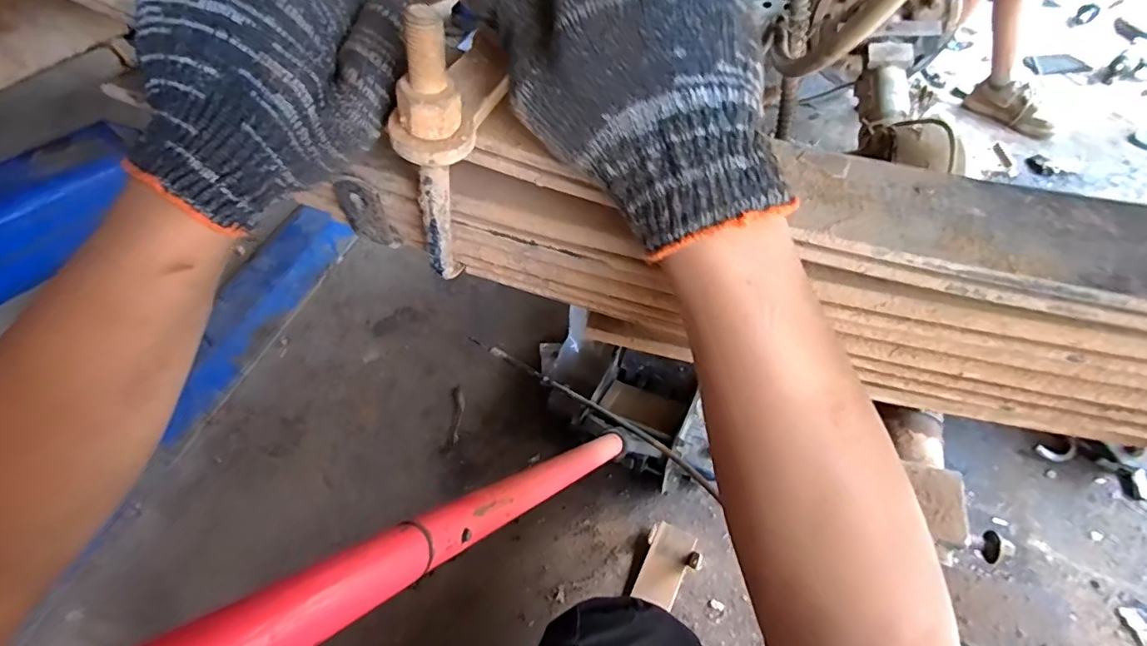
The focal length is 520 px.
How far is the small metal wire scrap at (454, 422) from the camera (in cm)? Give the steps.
Endpoints: (460, 384), (449, 451)
True span ≈ 13.5 cm
Apparent span = sqrt((460 - 449)^2 + (451 - 384)^2) = 68 px
Depth = focal length * true span / apparent span = 520 * 13.5 / 68 = 103.2 cm
